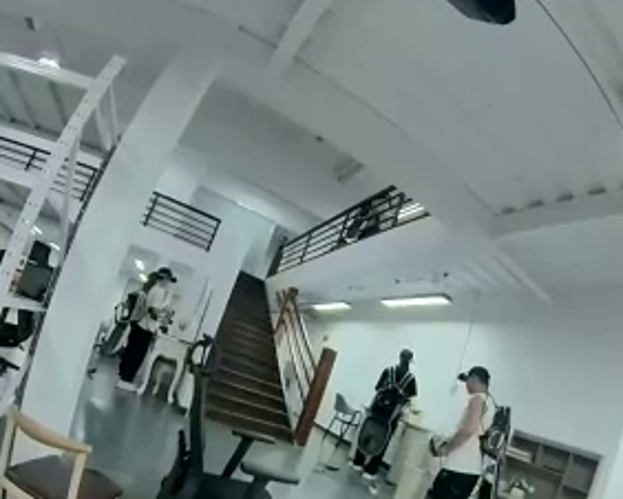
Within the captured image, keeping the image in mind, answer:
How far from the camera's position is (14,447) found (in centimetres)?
98.2

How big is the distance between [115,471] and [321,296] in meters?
3.956

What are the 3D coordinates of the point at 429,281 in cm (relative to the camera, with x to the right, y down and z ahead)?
(151.7, 35.8, 423.9)

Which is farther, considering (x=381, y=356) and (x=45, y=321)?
(x=381, y=356)

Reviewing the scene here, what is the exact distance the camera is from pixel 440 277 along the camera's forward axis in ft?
13.181

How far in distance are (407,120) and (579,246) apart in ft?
5.615

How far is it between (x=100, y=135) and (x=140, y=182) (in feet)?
0.972

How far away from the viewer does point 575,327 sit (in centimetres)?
266.7

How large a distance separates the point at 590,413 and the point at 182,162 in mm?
7571

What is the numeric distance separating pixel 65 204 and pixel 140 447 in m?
1.811

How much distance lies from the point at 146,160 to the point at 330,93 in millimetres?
1163

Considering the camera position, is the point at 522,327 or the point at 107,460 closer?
the point at 107,460

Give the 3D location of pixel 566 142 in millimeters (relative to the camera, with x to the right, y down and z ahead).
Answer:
(1448, -720, 1784)

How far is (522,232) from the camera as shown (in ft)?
7.733

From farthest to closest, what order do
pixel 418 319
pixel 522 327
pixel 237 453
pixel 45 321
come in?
pixel 418 319
pixel 522 327
pixel 237 453
pixel 45 321

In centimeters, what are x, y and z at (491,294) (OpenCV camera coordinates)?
(211.2, 42.2, 370.7)

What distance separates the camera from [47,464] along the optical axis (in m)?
0.873

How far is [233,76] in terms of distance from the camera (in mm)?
1961

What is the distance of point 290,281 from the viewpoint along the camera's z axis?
17.637ft

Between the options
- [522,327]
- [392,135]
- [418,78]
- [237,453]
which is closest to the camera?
[237,453]

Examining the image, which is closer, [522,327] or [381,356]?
[522,327]

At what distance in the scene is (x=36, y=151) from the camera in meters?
5.187

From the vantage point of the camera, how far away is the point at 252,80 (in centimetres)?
198.7
